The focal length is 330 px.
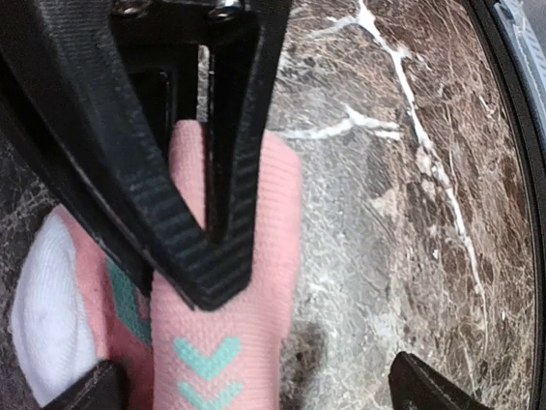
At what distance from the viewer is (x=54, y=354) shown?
0.235 feet

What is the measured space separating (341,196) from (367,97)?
0.053 m

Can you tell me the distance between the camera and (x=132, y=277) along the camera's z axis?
0.075 metres

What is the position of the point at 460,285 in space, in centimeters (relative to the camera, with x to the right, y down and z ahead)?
(9.5, 4.0, 14.6)

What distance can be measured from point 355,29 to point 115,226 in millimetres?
155

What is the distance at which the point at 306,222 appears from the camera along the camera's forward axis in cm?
12.7

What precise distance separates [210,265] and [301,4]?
0.146 metres

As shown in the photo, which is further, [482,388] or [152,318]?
[482,388]

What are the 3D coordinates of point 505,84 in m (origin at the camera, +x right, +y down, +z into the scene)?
(0.177, -0.090, 0.197)

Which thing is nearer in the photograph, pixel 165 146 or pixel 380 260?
pixel 165 146

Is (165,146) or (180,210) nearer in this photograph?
(180,210)

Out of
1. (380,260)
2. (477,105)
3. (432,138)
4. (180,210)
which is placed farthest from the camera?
(477,105)

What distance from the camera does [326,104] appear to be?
0.141m

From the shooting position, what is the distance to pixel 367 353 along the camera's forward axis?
0.125 metres

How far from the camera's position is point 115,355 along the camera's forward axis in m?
0.088

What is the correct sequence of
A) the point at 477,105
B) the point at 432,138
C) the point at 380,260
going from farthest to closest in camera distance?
1. the point at 477,105
2. the point at 432,138
3. the point at 380,260

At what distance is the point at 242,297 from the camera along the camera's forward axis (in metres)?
0.072

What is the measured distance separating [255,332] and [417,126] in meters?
0.134

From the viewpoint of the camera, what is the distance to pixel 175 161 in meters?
0.076

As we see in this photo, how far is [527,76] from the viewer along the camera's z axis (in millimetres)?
210

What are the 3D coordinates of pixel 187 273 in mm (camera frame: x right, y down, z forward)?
(-16, 13, 61)

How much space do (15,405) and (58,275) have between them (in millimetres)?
64

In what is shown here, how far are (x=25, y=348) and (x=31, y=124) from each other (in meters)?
0.066
